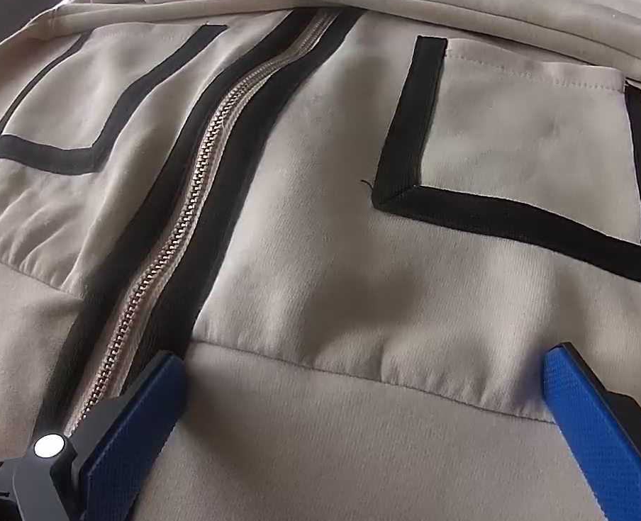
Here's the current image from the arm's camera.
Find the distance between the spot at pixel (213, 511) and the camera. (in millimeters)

It's about 96 millimeters away.

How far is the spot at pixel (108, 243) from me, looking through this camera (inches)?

The depth is 5.5 inches.

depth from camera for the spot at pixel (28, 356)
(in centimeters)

Around 12.0 centimeters.

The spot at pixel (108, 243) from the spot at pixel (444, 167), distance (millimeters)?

roughly 122 millimeters

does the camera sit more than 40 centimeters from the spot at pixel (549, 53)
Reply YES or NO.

NO

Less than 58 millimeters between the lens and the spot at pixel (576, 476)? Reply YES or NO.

NO

